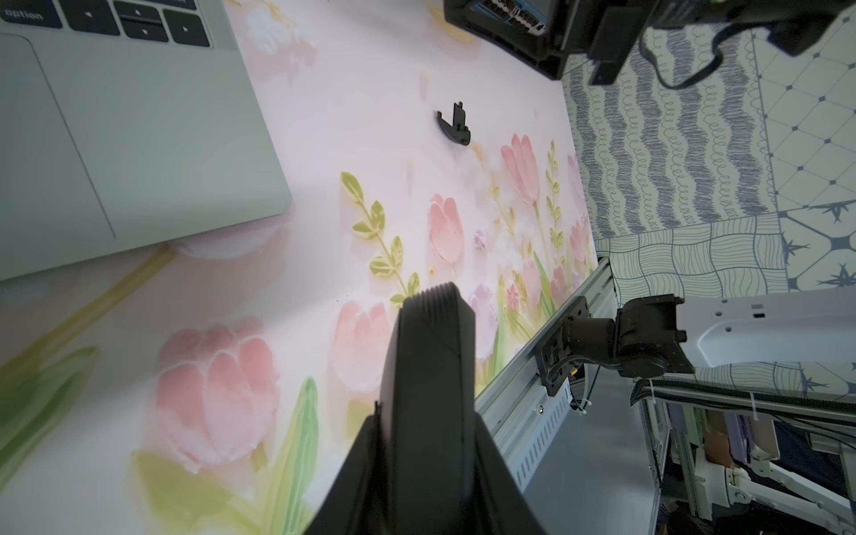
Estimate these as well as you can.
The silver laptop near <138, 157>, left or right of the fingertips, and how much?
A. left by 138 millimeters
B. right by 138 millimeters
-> A
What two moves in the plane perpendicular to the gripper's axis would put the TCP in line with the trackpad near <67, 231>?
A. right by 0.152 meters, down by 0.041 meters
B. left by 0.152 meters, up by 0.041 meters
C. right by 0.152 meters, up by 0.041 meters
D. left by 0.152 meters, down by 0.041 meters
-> B
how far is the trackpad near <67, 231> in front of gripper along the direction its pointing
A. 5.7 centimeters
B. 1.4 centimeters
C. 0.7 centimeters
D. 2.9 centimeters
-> A
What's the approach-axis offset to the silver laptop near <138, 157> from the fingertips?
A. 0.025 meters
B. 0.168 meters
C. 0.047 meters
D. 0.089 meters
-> D
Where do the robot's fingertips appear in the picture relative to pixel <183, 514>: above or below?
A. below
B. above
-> B
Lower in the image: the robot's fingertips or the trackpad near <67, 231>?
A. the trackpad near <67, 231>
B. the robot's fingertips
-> B
